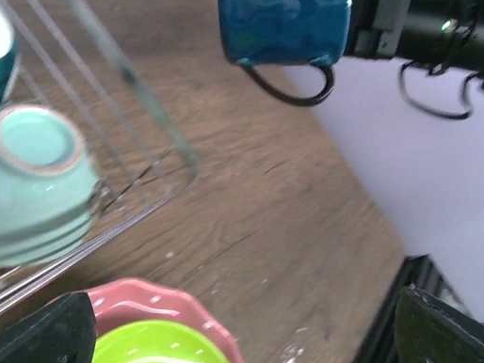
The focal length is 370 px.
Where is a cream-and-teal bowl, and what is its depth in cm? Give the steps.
Position in the image: (19, 185)
Endpoints: (18, 104), (18, 264)
Size in the image = 264 - 104 = 160 px
Real size ≈ 10.2 cm
Depth = focal length · real size / size in the image = 370 · 10.2 / 160 = 23.6 cm
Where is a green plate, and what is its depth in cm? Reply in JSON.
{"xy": [149, 359], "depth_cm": 25.3}
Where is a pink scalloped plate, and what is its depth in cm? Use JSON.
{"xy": [121, 302], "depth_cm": 26.4}
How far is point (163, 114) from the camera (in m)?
0.440
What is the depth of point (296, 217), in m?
0.504
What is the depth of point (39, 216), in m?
0.225
